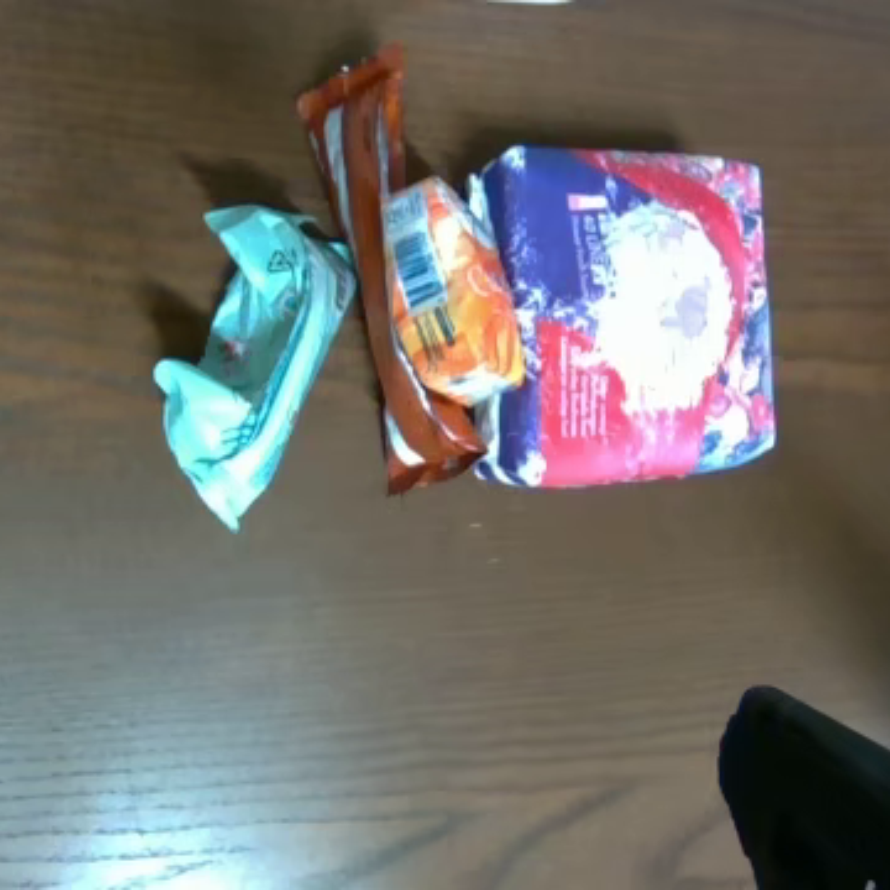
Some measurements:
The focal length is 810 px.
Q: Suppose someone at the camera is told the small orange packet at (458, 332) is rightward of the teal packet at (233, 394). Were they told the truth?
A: Yes.
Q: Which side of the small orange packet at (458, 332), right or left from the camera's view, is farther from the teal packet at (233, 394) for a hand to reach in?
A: Right.
